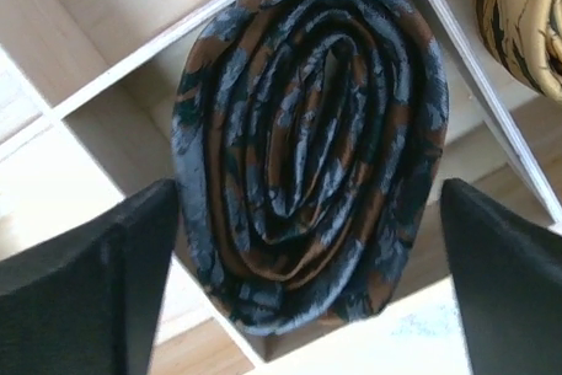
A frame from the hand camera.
claw tip to the fabric at [314, 101] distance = 0.025m
